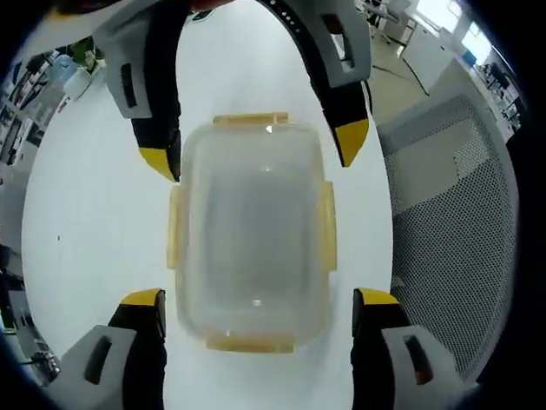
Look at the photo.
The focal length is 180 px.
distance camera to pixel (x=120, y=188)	0.199 meters.
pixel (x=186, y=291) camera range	0.174 meters.
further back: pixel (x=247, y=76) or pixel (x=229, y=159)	Pixel (x=247, y=76).
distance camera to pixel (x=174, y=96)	0.080 meters.
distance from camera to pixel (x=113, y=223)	0.188 meters.
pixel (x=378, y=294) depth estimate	0.085 meters.
